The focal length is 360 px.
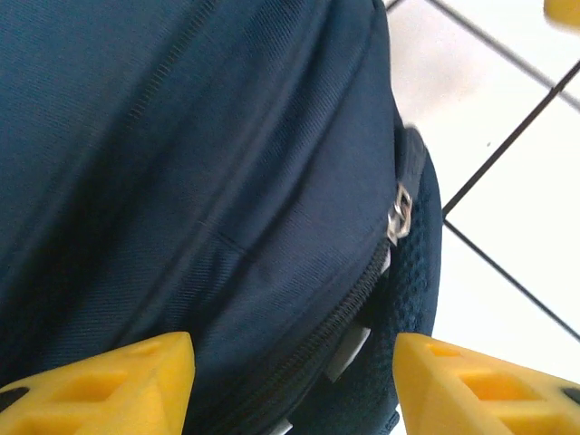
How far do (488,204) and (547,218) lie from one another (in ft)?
0.095

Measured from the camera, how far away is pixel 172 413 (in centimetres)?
8.1

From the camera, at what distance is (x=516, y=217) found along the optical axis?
0.573 feet

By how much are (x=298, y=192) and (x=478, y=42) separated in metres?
0.172

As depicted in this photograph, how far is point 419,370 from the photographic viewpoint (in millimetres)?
77

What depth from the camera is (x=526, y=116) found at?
188 millimetres

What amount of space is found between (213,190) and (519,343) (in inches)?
6.03

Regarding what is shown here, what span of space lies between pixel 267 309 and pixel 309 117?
0.179 feet

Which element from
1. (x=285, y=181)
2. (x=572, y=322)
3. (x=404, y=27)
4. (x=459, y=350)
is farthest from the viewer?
(x=404, y=27)

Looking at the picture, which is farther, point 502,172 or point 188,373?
point 502,172

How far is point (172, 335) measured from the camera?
0.088 metres

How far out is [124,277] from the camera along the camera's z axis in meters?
0.094

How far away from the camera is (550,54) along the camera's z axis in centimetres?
19.7

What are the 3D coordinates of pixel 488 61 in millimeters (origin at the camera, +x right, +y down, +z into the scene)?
(111, -88, 197)

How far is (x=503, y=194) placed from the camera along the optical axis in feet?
0.584

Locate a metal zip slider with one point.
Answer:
(399, 213)

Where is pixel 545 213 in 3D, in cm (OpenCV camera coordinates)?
(12.7, -0.3, 17.5)

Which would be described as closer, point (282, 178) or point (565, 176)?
point (282, 178)
